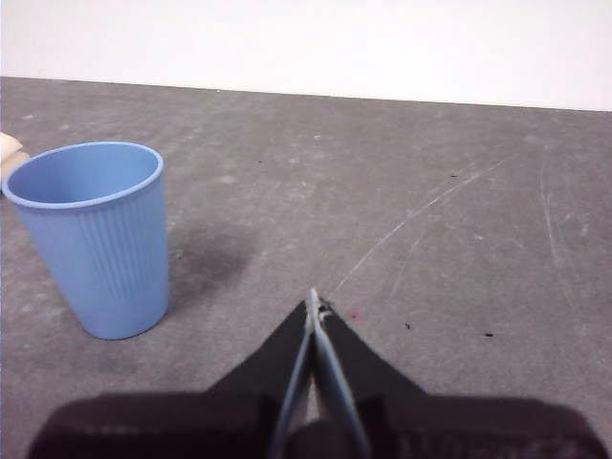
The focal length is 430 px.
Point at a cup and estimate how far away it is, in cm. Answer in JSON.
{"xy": [111, 272], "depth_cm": 23.8}
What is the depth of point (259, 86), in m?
0.738
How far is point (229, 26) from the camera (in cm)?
69.2
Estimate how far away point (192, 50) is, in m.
0.722
